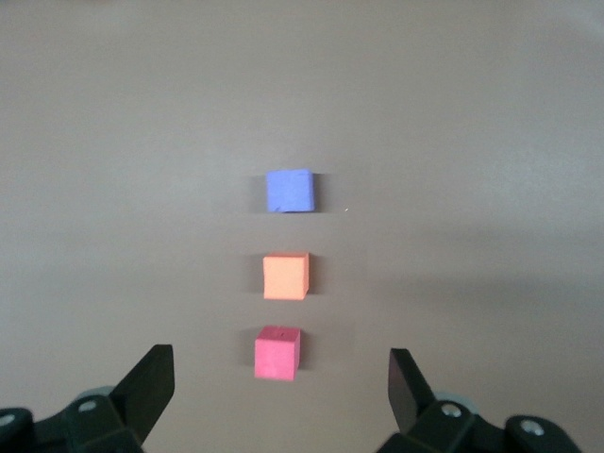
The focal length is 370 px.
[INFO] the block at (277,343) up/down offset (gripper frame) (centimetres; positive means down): 13.9
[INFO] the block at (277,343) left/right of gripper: left
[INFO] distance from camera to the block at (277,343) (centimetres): 54.2
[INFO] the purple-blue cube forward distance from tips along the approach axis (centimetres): 36.9
